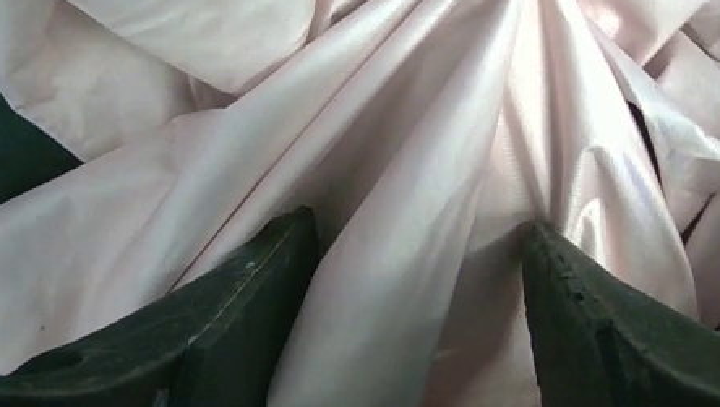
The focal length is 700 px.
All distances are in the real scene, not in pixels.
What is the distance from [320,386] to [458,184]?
0.040 m

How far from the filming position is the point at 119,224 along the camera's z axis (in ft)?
0.436

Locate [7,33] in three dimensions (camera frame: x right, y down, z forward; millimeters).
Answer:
(-60, -29, 123)

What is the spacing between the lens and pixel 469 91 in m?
0.119

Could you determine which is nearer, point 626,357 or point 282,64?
point 626,357

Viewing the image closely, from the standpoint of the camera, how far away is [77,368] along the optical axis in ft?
0.242

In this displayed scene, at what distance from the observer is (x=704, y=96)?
0.143 m

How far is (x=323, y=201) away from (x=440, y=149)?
0.110 feet

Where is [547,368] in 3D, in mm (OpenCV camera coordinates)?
(32, 28, 121)

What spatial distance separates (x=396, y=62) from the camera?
131 mm

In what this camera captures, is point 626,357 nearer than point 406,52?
Yes

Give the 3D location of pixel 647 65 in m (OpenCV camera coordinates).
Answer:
(0.063, -0.030, 0.145)

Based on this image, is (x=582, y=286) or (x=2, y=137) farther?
(x=2, y=137)

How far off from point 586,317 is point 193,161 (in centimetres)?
7.0

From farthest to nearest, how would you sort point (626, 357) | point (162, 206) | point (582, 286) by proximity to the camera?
point (162, 206) > point (582, 286) > point (626, 357)

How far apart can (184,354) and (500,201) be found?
2.88 inches

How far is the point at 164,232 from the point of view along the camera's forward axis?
12.4cm

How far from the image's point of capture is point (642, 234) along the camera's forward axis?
136 millimetres

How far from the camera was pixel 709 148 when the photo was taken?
0.144 m

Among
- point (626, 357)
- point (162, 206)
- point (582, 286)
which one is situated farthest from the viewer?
point (162, 206)

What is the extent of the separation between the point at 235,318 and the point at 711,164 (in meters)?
0.109

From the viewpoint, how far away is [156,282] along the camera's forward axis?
0.125 metres

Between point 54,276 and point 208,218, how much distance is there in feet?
0.108
